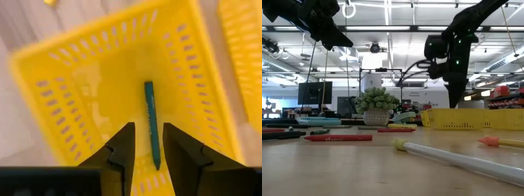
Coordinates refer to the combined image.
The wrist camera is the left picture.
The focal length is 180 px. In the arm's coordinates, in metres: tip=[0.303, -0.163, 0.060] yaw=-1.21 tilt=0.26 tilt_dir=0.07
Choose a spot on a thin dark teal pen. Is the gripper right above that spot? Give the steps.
Thin dark teal pen: at (151, 122)
Where the gripper would land: (141, 112)
Gap right in the picture ≈ 0.008 m
Gap up in the picture ≈ -0.007 m
Picture right, in the arm's axes = (cos(yaw), sin(yaw)) = (cos(-1.21), sin(-1.21)) = (0.353, -0.936)
Picture up, in the arm's axes = (-sin(yaw), cos(yaw)) = (0.936, 0.353)
Move = gap right · picture right + gap up · picture up = 0.008 · (0.353, -0.936) + (-0.007) · (0.936, 0.353) = (-0.004, -0.010) m
New position = tip + move = (0.303, -0.163) + (-0.004, -0.010) = (0.299, -0.173) m
Distance to move = √((-0.004)² + (-0.010)²) = 0.011 m
Lined up (within 0.02 m)? 0.011 < 0.02, so yes
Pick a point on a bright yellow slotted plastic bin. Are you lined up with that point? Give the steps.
Bright yellow slotted plastic bin: at (70, 109)
Where the gripper would land: (141, 112)
Gap right in the picture ≈ -0.058 m
Gap up in the picture ≈ 0.007 m
Picture right, in the arm's axes = (cos(yaw), sin(yaw)) = (cos(-1.21), sin(-1.21)) = (0.353, -0.936)
Picture up, in the arm's axes = (-sin(yaw), cos(yaw)) = (0.936, 0.353)
Move = gap right · picture right + gap up · picture up = -0.058 · (0.353, -0.936) + 0.007 · (0.936, 0.353) = (-0.014, 0.057) m
New position = tip + move = (0.303, -0.163) + (-0.014, 0.057) = (0.289, -0.106) m
Distance to move = √((-0.014)² + 0.057²) = 0.059 m
Lined up (within 0.02 m)? 0.059 ≥ 0.02, so no
